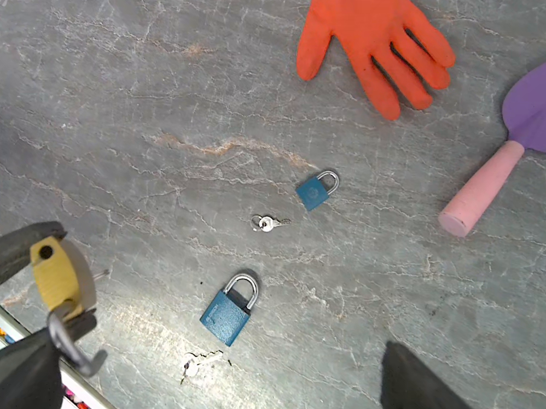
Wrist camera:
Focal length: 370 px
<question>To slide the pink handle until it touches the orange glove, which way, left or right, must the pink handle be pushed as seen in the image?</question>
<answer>left</answer>
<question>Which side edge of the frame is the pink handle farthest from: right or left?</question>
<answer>left</answer>
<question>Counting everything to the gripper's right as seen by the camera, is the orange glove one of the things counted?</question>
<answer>yes</answer>
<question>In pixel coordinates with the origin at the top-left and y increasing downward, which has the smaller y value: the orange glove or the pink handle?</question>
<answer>the orange glove</answer>
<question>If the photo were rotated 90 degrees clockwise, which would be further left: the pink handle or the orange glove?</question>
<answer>the pink handle</answer>
